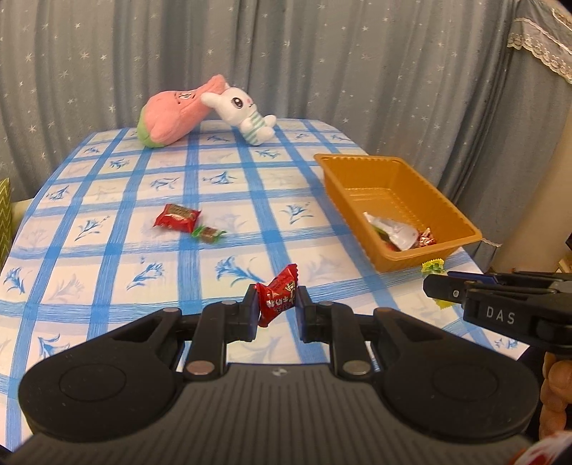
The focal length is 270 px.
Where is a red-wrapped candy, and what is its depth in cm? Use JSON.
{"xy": [175, 217], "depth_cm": 36.6}
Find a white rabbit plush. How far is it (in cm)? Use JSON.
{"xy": [235, 107], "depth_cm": 54.9}
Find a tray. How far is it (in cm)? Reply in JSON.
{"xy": [380, 186], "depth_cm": 54.0}
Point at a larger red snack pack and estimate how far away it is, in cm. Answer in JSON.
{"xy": [277, 296], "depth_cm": 14.1}
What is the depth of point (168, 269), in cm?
32.3
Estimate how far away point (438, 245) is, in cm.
31.8
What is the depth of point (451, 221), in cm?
39.5
